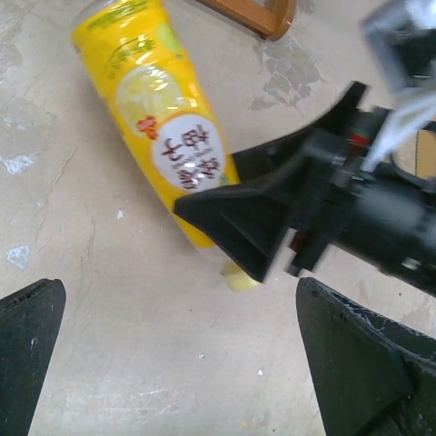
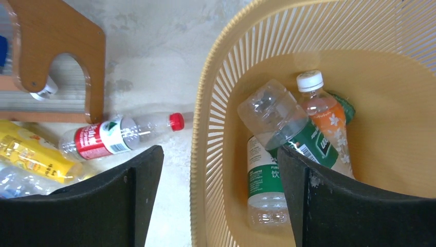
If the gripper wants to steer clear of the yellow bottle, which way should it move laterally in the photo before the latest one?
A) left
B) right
B

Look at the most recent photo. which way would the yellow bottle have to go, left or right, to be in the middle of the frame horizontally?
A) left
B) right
B

